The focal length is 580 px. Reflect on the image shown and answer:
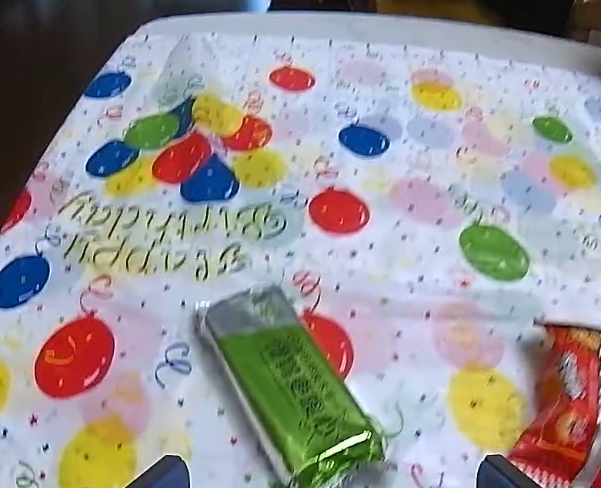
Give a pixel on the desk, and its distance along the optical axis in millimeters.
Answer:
(418,46), 577 millimeters

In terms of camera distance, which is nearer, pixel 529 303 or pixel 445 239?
pixel 529 303

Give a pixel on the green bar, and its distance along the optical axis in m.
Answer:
[291, 396], 0.253 m

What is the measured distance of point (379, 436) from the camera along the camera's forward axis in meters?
0.24

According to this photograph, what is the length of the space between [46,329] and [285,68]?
33.0 centimetres

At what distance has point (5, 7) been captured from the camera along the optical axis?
265.7cm

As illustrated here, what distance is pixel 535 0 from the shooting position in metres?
1.78

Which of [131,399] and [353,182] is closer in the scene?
[131,399]

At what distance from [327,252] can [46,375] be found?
17.7cm

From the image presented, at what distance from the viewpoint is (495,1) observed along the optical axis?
183.0cm

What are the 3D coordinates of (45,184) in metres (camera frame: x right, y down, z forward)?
(-0.186, -0.048, 0.392)

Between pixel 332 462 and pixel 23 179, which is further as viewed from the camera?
pixel 23 179

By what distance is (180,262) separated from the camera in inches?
13.19

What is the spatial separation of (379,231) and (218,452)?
6.95 inches

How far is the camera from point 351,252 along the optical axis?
1.142ft

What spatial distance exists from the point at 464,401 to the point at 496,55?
1.441 feet

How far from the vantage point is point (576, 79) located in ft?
1.84

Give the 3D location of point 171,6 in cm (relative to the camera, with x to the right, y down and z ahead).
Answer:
(-61.7, -114.3, 254.5)

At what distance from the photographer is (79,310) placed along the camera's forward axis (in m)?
0.31
